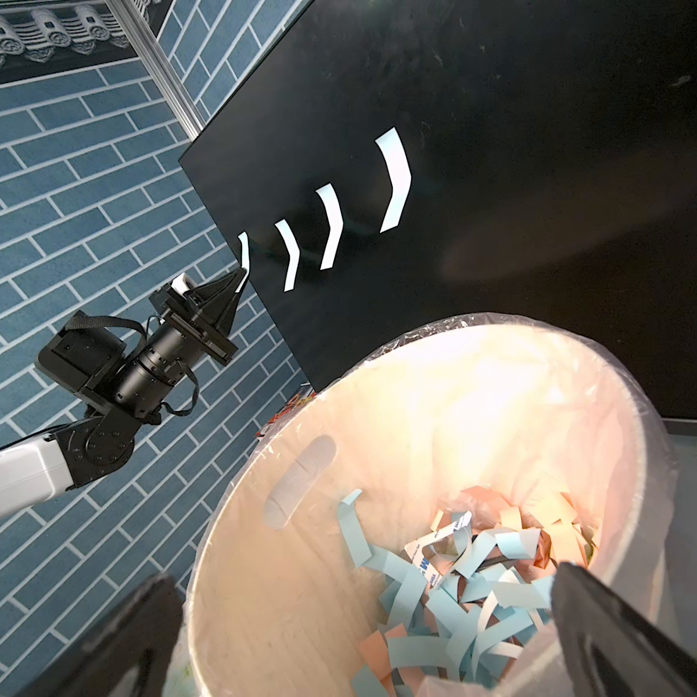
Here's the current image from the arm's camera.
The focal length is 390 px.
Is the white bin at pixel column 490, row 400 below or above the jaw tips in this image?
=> above
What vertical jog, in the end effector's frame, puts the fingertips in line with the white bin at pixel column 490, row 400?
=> down: 8.6 cm
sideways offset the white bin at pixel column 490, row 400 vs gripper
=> right: 11.2 cm
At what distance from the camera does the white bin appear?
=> 32.5 cm
